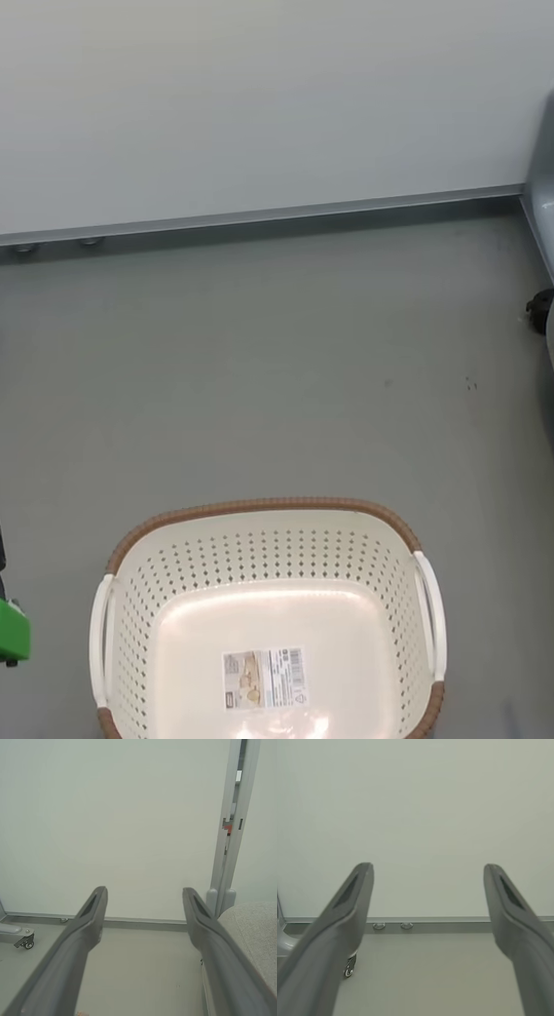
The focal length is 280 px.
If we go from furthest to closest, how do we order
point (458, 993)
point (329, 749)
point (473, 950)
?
point (473, 950) > point (458, 993) > point (329, 749)

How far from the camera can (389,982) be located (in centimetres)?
69.6

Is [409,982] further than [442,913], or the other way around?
[442,913]

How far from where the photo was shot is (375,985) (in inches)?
27.06

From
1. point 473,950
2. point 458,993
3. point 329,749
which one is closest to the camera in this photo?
point 329,749

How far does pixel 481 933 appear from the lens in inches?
33.09

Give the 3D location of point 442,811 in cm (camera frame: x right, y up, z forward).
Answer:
(6.5, 15.4, 64.1)

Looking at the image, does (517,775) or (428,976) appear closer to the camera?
(517,775)

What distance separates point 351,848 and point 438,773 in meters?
0.273

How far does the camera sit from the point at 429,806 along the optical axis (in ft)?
2.075

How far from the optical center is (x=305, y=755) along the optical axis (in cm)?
56.5

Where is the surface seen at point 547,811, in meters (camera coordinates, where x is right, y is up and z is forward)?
(0.318, 0.159, 0.646)

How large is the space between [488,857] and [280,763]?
528 mm

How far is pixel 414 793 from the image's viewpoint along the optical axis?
61.6 centimetres

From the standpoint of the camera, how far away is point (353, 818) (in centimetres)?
64.0

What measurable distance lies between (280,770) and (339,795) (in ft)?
0.433

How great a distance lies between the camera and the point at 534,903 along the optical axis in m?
0.779

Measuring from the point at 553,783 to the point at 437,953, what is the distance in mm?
522

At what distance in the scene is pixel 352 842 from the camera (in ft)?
2.203

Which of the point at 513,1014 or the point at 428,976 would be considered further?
the point at 428,976

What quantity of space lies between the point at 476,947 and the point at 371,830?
1.431 feet

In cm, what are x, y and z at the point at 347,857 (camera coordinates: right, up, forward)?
(-16.9, 4.9, 69.2)

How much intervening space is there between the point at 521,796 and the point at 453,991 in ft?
1.600
